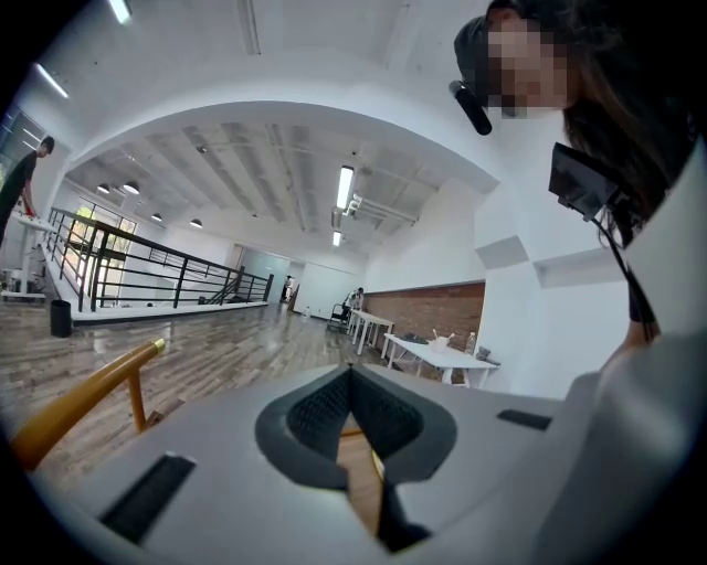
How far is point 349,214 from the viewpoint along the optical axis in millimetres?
3480

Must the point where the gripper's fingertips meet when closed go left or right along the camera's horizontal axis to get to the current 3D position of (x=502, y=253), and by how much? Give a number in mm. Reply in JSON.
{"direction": "right", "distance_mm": 1126}

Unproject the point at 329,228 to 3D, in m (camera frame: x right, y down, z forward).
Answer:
(-0.804, -1.961, 5.900)

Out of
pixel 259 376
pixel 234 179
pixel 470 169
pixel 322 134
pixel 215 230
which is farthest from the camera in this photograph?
pixel 215 230

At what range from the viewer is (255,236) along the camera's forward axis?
532.5 cm

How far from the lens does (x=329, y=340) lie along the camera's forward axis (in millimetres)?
3655

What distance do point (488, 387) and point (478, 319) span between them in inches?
26.44

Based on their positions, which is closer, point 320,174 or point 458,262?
point 458,262

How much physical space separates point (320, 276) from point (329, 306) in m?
1.10

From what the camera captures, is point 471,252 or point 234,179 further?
point 234,179

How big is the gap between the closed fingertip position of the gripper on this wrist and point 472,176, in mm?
1627

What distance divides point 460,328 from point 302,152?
3907mm

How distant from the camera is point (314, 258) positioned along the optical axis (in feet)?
18.91

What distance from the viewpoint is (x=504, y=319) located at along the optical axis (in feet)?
3.14

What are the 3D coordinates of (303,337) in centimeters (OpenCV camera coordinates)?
(-103.0, 116.5, 337.2)

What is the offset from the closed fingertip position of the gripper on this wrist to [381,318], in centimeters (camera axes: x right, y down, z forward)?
(73.7, 84.5, 395.0)

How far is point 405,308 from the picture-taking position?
9.669 feet

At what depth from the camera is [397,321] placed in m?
3.17

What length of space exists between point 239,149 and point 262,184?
1.43m

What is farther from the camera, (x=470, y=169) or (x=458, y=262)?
(x=458, y=262)

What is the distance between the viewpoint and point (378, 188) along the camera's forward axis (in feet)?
10.41

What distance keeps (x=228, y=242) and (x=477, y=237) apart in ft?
22.44

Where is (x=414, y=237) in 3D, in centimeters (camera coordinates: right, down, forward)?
(118.3, -84.1, 296.3)

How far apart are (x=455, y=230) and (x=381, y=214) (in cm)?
177.7

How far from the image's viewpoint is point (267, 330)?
310.1 centimetres

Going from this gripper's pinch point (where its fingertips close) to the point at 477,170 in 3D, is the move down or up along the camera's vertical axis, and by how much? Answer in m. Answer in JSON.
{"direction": "up", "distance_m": 0.927}

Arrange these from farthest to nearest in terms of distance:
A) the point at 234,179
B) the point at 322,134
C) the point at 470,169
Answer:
1. the point at 234,179
2. the point at 322,134
3. the point at 470,169
